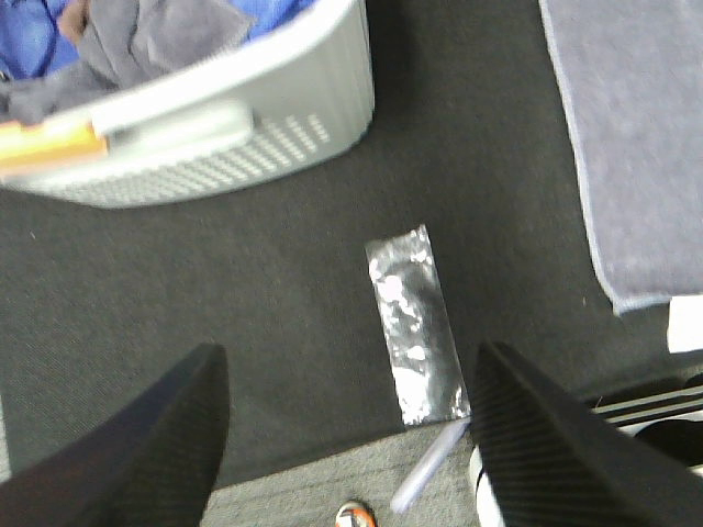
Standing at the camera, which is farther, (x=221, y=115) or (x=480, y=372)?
(x=221, y=115)

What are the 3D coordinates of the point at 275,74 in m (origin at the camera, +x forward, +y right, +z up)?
(0.217, -0.030, 0.066)

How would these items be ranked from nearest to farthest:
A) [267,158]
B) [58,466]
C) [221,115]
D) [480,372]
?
[58,466] < [480,372] < [221,115] < [267,158]

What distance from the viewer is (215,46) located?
0.346 metres

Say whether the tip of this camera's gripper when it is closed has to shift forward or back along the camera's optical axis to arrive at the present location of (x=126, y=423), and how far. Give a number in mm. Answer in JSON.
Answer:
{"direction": "back", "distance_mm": 37}

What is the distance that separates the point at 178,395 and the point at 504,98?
13.04 inches

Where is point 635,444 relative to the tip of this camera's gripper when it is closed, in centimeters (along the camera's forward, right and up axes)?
(-4.1, 4.2, 0.2)

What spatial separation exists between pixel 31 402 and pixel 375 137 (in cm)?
30.8

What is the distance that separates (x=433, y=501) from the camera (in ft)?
3.296

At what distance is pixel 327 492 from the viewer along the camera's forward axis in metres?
1.033

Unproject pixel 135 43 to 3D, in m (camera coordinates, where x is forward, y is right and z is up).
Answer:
(0.347, -0.136, 0.124)

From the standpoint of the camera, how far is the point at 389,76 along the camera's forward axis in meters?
0.382

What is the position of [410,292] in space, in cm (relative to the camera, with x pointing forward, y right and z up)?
(36.4, 4.1, -3.6)

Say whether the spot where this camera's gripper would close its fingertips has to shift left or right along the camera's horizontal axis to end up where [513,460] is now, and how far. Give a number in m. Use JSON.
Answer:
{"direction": "right", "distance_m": 0.029}

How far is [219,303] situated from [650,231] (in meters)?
0.288

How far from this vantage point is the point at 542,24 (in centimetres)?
37.1

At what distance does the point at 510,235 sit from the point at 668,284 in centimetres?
9.9

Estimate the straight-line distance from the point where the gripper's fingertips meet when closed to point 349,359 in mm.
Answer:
248

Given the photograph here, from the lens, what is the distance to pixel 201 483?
0.102 meters

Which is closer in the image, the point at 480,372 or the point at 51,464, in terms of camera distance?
the point at 51,464

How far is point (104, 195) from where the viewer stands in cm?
33.2

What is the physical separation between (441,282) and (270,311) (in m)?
0.118

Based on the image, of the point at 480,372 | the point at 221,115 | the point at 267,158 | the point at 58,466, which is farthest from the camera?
the point at 267,158

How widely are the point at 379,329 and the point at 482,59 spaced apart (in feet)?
0.648

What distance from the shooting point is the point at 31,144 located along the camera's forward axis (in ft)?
0.673

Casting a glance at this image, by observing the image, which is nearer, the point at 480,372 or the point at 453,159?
the point at 480,372

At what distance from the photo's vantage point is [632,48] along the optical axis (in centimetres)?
36.0
